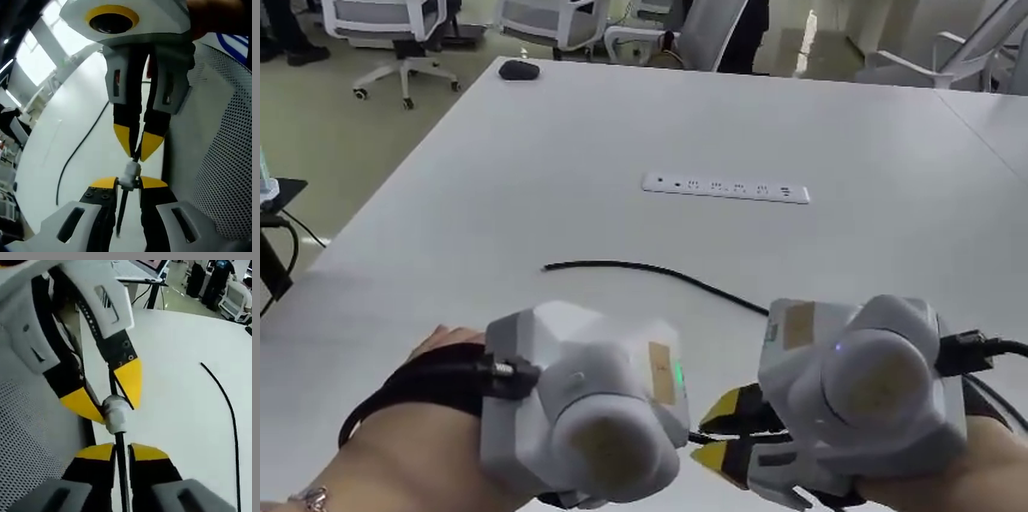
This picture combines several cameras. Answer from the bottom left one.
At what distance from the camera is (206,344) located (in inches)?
19.98

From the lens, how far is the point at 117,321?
0.092m

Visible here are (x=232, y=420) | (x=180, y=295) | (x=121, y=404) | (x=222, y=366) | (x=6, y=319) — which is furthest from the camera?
(x=180, y=295)

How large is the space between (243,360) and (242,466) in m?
0.448

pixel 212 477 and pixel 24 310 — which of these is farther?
pixel 212 477

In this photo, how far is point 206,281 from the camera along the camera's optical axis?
2576 millimetres

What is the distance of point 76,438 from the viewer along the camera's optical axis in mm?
255

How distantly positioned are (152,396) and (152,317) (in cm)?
35.2

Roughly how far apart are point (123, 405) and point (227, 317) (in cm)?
288.0

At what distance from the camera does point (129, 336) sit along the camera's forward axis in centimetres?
44.7

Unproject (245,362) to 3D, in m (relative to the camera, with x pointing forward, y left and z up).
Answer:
(0.509, -0.501, 0.092)

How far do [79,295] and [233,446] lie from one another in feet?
1.324

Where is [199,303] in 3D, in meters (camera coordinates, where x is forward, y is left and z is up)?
(2.819, -1.656, 1.796)

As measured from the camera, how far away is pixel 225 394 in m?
0.376

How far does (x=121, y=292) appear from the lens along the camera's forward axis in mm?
83

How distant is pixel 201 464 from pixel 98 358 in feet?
1.099

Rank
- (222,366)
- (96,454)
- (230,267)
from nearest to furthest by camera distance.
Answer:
(96,454) < (222,366) < (230,267)

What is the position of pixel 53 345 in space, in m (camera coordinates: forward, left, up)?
(0.088, 0.046, 0.025)

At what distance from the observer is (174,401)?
1.106 feet

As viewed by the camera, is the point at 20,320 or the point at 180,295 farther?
the point at 180,295

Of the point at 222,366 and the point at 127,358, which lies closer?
the point at 127,358

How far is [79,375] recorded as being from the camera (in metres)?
0.104

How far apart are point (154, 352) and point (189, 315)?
1.279 feet
